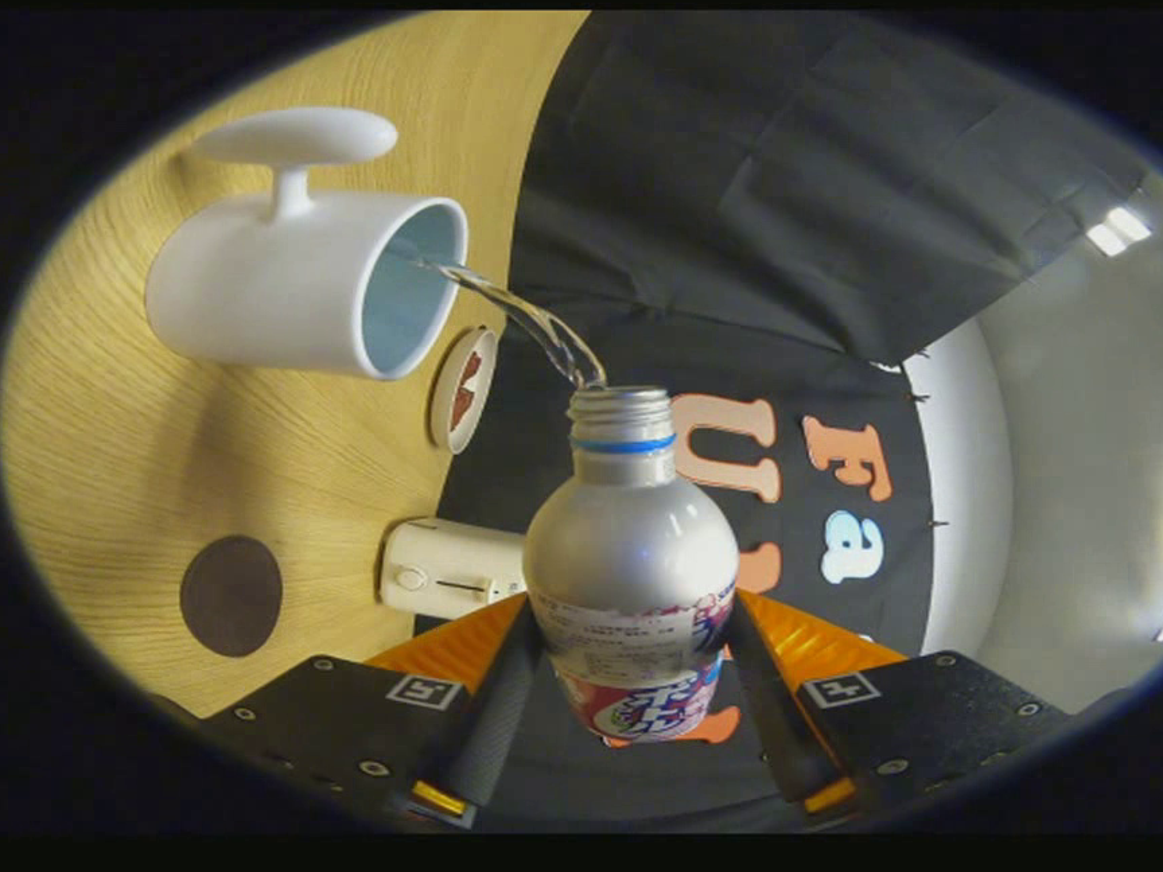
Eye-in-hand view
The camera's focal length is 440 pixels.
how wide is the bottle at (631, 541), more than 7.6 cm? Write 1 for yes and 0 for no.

0

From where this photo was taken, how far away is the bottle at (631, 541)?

I'd say 10 cm.

